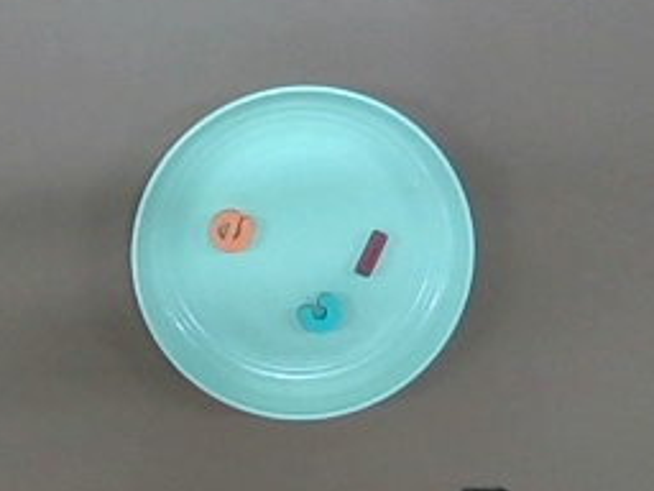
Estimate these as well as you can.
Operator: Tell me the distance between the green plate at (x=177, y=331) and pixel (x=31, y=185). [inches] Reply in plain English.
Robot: The direct distance between the green plate at (x=177, y=331) and pixel (x=31, y=185) works out to 4.8 in.
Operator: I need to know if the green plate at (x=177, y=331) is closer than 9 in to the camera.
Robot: nope
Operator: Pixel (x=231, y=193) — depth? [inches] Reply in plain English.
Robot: From the viewpoint of this photo, pixel (x=231, y=193) is 23.0 in away.
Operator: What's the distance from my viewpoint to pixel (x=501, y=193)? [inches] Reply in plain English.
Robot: The depth of pixel (x=501, y=193) is 23.9 in.
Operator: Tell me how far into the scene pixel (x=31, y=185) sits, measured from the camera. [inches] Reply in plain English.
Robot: Pixel (x=31, y=185) is at a depth of 22.6 in.
